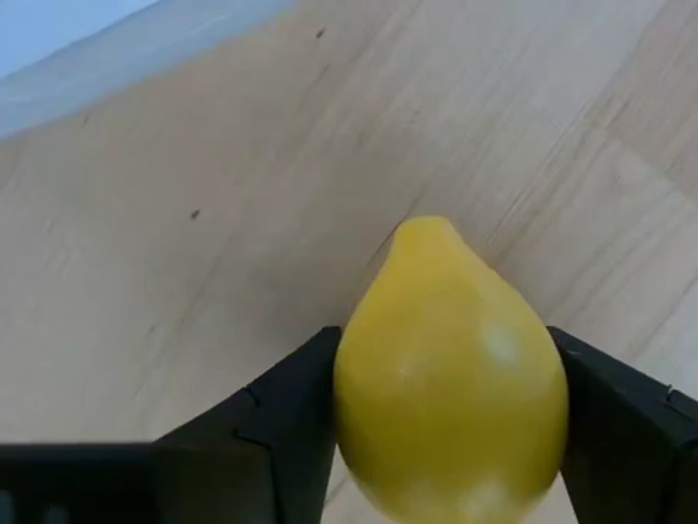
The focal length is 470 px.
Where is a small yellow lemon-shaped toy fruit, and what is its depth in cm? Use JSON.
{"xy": [452, 380], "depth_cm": 7.4}
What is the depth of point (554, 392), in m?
0.076
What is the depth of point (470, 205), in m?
0.102
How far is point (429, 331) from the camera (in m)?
0.077
